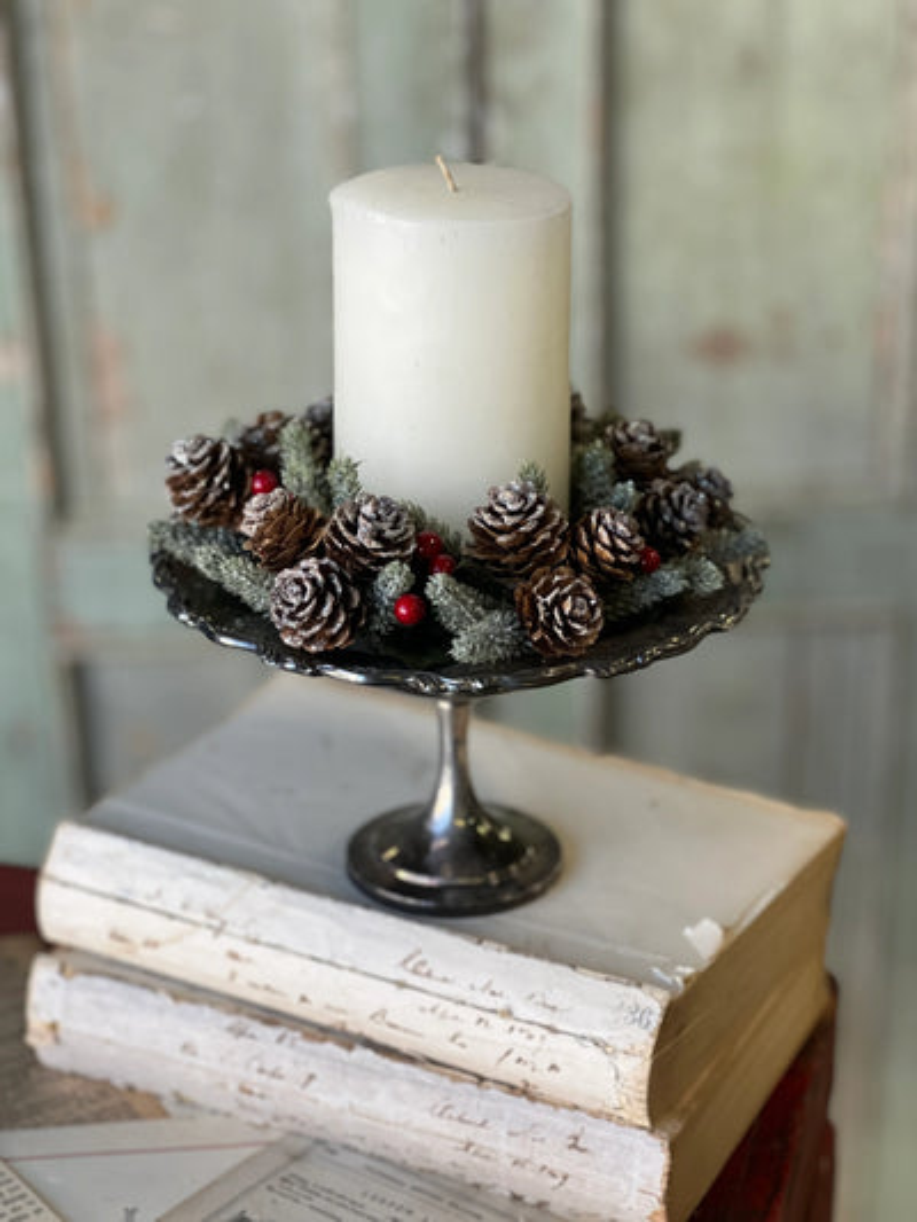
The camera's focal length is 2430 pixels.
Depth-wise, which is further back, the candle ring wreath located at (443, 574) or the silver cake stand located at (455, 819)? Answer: The silver cake stand lies farther out.
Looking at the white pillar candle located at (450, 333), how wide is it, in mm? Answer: Around 72 millimeters, I'd say.
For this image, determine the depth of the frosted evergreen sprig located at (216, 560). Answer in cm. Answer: Estimated at 76.4 centimeters.
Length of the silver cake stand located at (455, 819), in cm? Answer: Roughly 19.5 centimeters.
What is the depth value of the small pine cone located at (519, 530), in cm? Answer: Depth: 74.0 centimeters.
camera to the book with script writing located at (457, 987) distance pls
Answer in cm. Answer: 78.8 centimeters from the camera.
